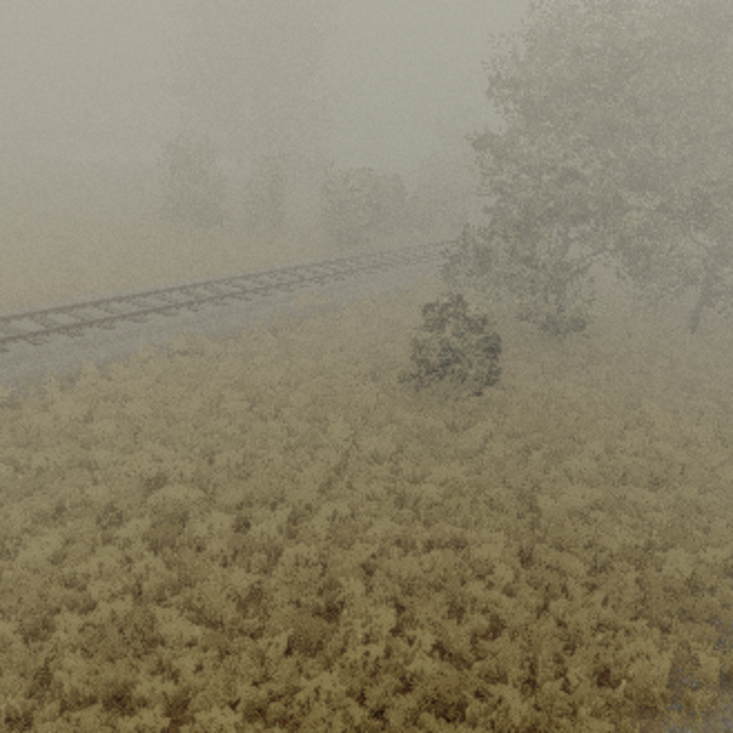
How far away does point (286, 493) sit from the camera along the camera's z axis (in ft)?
48.2

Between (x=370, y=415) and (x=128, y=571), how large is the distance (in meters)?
7.65

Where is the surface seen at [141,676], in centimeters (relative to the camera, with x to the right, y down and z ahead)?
(-297, 424, 1034)

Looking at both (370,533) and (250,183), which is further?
(250,183)

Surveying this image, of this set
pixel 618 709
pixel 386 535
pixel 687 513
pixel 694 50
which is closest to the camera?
pixel 618 709

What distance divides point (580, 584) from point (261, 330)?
1442cm

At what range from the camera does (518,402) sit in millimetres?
20326

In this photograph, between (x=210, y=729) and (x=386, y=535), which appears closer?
(x=210, y=729)

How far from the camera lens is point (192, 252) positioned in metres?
34.2

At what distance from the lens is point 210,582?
38.1 ft

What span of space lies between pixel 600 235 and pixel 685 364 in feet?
22.9

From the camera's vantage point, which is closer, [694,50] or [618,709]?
[618,709]

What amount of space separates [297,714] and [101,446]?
8548 mm

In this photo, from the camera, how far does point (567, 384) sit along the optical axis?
21408 millimetres

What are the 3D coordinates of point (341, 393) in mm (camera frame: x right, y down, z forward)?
(-543, 756, 20126)

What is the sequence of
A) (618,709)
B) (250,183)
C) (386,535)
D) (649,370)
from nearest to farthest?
(618,709)
(386,535)
(649,370)
(250,183)

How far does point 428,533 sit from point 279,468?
3865 mm

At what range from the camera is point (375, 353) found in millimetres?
22178

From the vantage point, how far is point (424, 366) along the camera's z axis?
65.9 feet

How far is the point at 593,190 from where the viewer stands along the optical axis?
81.2ft

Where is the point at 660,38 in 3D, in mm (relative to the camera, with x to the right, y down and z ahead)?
(9623, -10677, 22070)
